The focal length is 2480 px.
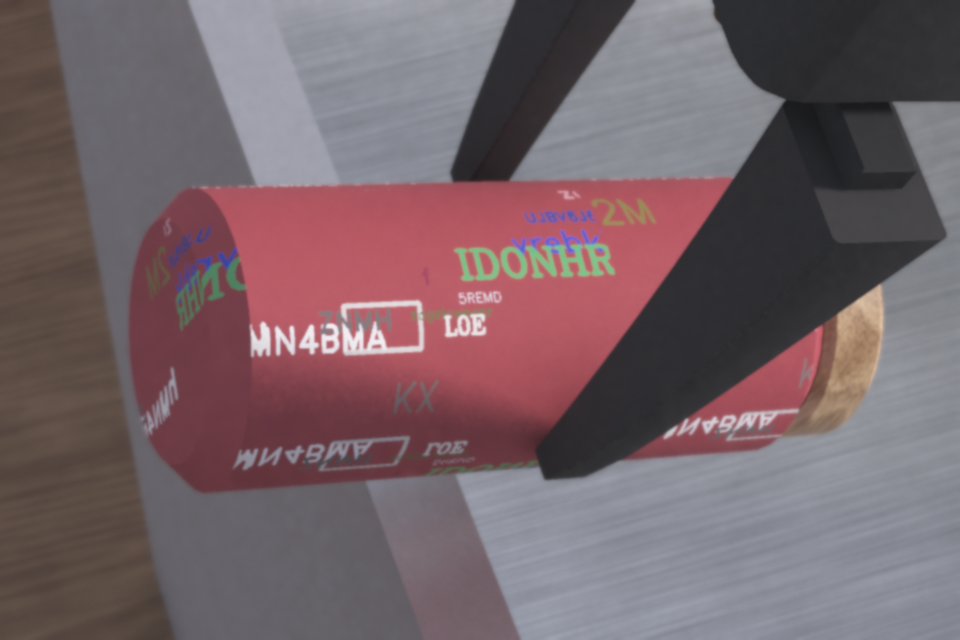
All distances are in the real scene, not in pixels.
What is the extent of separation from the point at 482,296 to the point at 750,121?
0.346 meters

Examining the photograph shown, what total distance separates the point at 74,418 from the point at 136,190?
2.329 ft

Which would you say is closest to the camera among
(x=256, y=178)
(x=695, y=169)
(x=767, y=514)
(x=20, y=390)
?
(x=256, y=178)

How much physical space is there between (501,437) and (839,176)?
0.389ft

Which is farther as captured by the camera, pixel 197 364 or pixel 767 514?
pixel 767 514

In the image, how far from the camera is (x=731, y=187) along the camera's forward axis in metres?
0.426

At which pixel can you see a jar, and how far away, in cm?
(431,328), 48.0 cm

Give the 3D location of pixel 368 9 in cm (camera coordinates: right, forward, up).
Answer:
(-3.8, 84.5, 10.6)

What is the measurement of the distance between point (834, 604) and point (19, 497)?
100.4 centimetres

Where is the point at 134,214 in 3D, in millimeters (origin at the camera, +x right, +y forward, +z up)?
(-141, 1014, 43)

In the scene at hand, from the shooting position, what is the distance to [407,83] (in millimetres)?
824

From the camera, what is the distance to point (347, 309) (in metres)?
0.473

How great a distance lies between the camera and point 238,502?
89.0 cm

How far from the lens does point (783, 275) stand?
16.20 inches

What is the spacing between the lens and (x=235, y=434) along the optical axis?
1.542ft

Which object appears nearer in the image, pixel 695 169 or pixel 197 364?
pixel 197 364

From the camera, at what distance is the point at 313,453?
480 millimetres

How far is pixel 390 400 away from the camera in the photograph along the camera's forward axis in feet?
1.573
